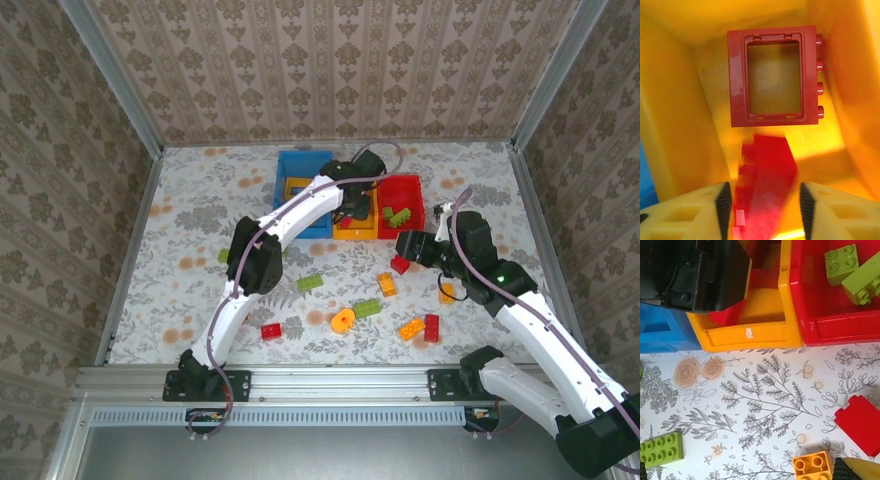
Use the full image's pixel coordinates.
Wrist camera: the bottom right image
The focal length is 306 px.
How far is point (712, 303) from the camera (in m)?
0.242
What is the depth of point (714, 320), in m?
0.350
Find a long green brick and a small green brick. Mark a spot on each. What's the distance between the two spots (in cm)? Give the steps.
Long green brick: at (878, 269), depth ≈ 27.2 cm
Small green brick: at (841, 263), depth ≈ 30.5 cm
Offset across the image ≈ 2.7 cm
Depth offset = 30.5 - 27.2 = 3.3 cm
Total distance = sqrt(offset across the image^2 + depth offset^2) = sqrt(2.7^2 + 3.3^2) = 4.3 cm
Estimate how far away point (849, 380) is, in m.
0.288
